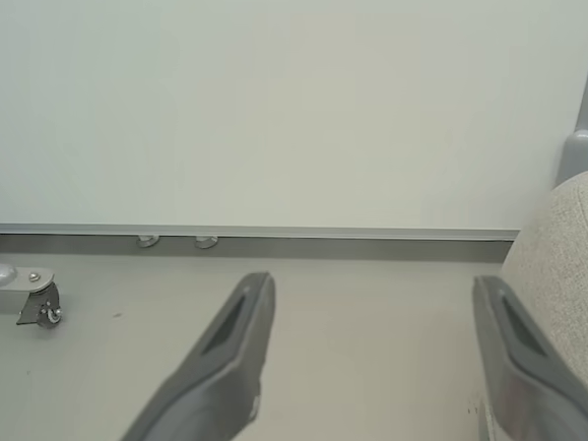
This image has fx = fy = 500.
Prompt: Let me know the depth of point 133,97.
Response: 72.2cm.

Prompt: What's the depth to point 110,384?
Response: 69.3cm.

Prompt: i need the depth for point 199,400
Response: 7.7cm.

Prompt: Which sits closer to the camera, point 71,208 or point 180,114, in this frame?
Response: Point 180,114.

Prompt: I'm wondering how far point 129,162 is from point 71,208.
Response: 15.6cm.

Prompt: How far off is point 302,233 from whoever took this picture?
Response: 79.8cm.

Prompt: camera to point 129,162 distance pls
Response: 78.4cm.

